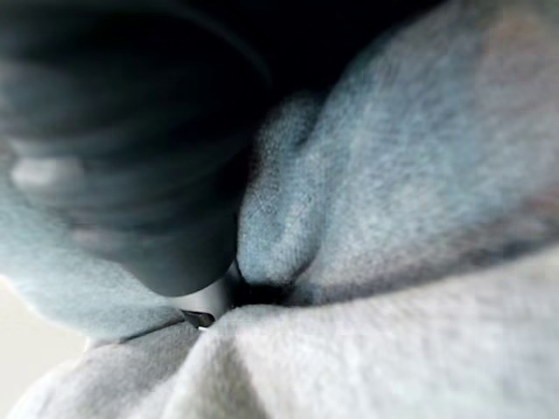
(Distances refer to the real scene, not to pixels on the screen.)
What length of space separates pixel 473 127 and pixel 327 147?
23 millimetres

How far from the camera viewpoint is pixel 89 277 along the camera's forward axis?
0.067 metres

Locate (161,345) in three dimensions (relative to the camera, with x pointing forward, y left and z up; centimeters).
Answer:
(8.4, 3.5, -4.0)

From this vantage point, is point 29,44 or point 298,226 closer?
point 29,44

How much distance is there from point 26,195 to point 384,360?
86mm

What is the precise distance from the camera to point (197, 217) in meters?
0.053

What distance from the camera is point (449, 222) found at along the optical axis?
0.144 ft

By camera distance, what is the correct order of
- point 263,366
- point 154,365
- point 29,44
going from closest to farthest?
1. point 29,44
2. point 263,366
3. point 154,365

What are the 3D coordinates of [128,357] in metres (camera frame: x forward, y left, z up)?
(0.081, 0.044, -0.042)

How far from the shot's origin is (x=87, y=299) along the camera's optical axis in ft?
0.235

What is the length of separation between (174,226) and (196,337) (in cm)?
4.8

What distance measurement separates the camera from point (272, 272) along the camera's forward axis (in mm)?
62

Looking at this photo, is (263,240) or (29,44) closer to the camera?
(29,44)

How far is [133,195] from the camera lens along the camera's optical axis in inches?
1.81

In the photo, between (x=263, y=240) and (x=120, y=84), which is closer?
(x=120, y=84)

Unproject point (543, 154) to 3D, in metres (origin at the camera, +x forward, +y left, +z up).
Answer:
(0.037, -0.038, 0.009)

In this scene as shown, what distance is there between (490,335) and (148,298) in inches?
3.07

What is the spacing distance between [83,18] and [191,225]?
0.035m

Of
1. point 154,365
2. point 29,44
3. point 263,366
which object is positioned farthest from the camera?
point 154,365

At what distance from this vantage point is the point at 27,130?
3.7 centimetres

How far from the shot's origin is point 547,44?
0.035 m

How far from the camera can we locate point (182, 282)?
0.213 ft

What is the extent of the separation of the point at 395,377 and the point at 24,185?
6.4 cm
